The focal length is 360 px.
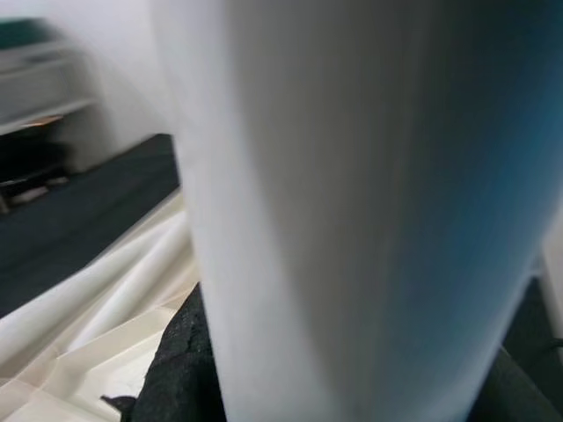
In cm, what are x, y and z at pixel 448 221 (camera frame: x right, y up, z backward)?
(2.4, -0.1, -5.2)

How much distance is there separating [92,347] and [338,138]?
0.375m

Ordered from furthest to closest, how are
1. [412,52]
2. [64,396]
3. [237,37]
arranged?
1. [64,396]
2. [237,37]
3. [412,52]

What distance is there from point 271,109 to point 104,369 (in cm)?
35.4

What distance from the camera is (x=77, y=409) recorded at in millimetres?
308

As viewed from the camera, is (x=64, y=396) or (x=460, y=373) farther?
(x=64, y=396)

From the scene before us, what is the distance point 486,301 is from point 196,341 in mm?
50

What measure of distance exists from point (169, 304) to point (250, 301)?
0.358 m

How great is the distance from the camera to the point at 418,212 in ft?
0.167

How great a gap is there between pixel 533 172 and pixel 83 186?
82.5 centimetres

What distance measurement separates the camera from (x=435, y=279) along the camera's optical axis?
0.054 meters

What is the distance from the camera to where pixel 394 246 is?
5.2 centimetres

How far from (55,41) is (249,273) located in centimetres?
104.7

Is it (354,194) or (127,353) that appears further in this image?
(127,353)

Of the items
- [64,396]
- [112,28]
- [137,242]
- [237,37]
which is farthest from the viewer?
[112,28]

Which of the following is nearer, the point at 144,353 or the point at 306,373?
the point at 306,373

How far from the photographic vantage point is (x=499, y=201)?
5.5 cm

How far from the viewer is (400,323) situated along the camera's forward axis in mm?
55

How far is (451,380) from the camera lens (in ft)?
0.198

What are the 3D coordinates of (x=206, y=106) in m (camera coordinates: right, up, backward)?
(-0.022, 0.031, -0.104)

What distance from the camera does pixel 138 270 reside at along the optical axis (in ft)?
1.357

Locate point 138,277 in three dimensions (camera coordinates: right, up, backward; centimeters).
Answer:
(-16.3, -7.3, -40.4)

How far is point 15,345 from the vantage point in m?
0.321
